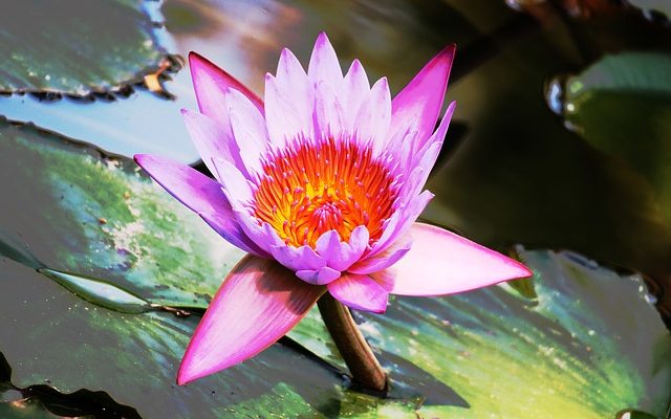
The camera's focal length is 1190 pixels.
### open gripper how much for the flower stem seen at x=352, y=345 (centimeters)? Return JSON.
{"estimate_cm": 0.8}

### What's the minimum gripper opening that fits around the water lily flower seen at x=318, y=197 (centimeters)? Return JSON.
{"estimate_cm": 10.7}

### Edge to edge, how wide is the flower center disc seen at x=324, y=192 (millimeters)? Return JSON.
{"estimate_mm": 41}

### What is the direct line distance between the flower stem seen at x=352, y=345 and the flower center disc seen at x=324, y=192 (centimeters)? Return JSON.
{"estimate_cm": 4.7}

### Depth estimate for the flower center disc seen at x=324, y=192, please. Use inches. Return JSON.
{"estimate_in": 13.7}

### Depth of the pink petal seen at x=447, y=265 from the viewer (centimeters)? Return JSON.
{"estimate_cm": 32.9}

